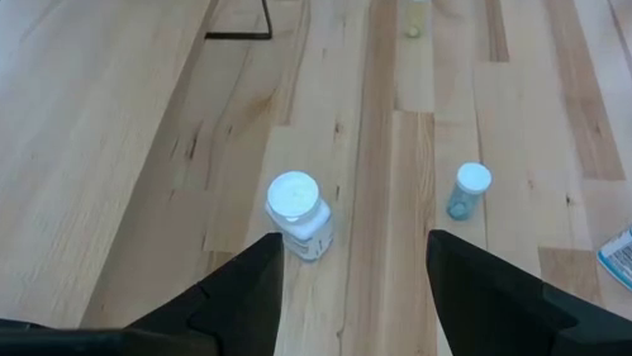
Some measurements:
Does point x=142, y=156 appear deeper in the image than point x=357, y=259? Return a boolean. False
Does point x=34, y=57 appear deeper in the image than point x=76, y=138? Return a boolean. True
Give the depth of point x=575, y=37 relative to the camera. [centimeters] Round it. 48 cm
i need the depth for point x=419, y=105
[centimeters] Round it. 45 cm
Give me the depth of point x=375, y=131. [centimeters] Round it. 44 cm
